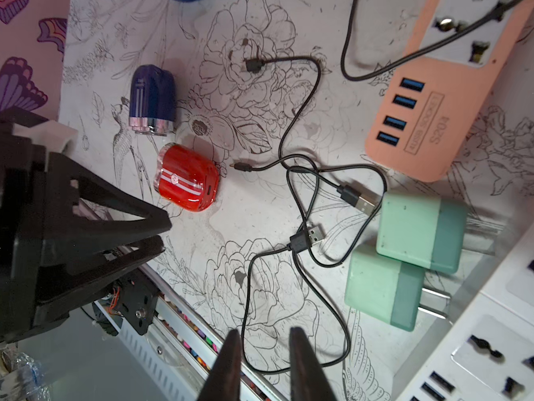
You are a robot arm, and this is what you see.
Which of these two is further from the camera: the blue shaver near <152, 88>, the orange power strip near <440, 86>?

The blue shaver.

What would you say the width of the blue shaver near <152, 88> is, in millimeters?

48 millimeters.

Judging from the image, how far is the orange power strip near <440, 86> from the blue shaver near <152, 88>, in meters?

0.261 meters.

